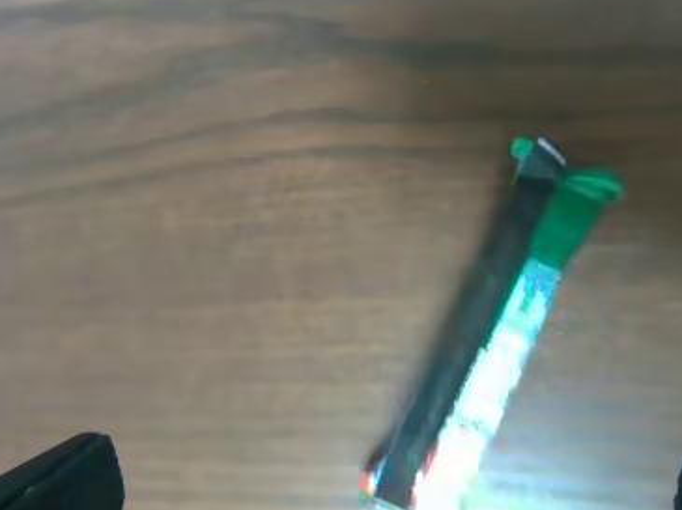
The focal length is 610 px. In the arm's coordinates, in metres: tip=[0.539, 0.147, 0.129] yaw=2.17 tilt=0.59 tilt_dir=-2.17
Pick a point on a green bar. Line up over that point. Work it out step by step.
Green bar: at (492, 331)
Going straight down, the gripper lands at: (471, 378)
Offset right in the picture ≈ 0.008 m
Offset up in the picture ≈ 0.017 m
Picture right, in the arm's axes = (cos(yaw), sin(yaw)) = (cos(2.17), sin(2.17)) = (-0.564, 0.826)
Picture up, in the arm's axes = (-sin(yaw), cos(yaw)) = (-0.826, -0.564)
Move = offset right × picture right + offset up × picture up = 0.008 × (-0.564, 0.826) + 0.017 × (-0.826, -0.564) = (-0.019, -0.003) m
Target = tip + move = (0.539, 0.147) + (-0.019, -0.003) = (0.520, 0.144) m
Distance to move = √((-0.019)² + (-0.003)²) = 0.019 m
Lined up to begin with (within 0.02 m)? 0.019 < 0.02, so yes
